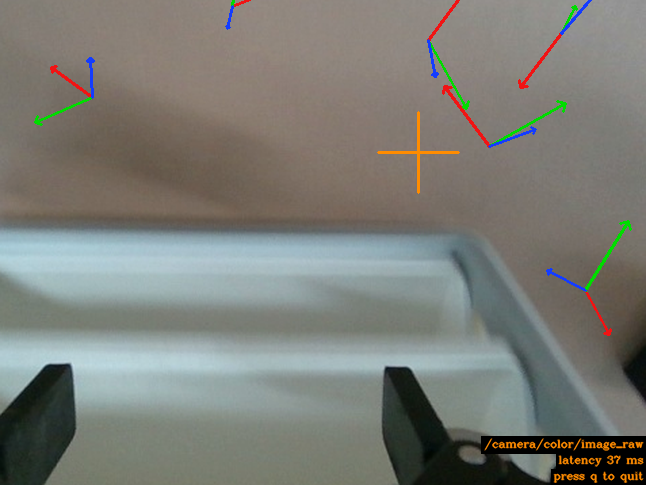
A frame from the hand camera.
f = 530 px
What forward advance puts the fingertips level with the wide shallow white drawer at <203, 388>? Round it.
4 centimetres

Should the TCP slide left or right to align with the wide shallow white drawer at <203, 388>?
left

